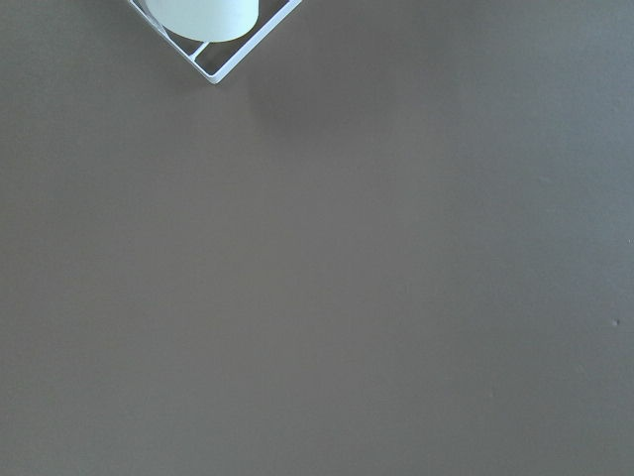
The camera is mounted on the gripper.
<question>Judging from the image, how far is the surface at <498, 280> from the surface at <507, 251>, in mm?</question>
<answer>26 mm.</answer>
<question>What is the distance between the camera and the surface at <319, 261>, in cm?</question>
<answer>39.6 cm.</answer>
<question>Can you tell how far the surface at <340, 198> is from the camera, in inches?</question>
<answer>15.8 in.</answer>
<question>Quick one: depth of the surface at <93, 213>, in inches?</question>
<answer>15.6 in.</answer>
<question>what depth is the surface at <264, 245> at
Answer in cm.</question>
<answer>39.6 cm.</answer>
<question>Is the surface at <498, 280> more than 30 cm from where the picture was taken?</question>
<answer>Yes.</answer>
